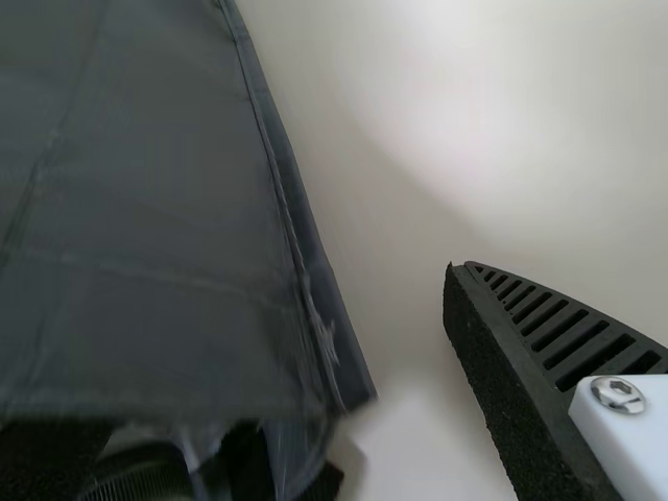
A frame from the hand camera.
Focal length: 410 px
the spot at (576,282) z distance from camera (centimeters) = 11.9
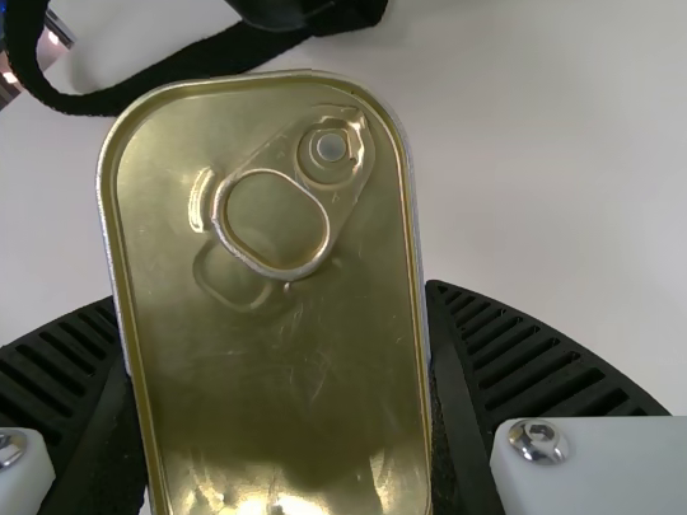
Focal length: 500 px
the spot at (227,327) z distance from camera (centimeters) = 8.7
